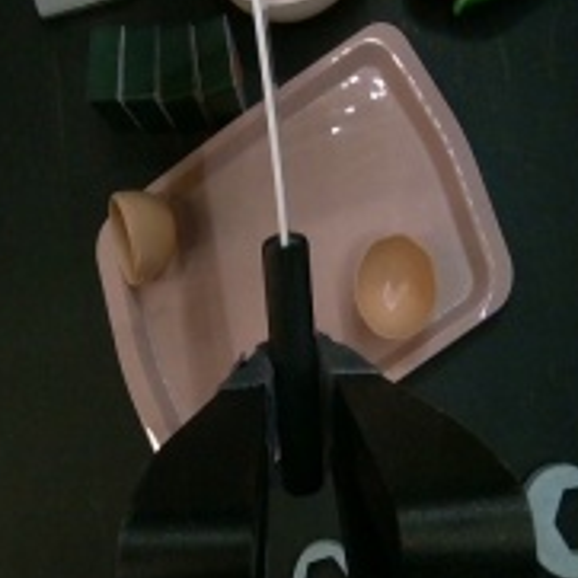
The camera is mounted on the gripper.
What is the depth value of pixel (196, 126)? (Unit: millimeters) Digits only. 325
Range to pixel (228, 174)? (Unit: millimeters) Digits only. 322
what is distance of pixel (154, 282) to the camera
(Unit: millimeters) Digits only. 318
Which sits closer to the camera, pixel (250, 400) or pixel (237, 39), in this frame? pixel (250, 400)
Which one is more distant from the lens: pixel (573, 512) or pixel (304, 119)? pixel (304, 119)
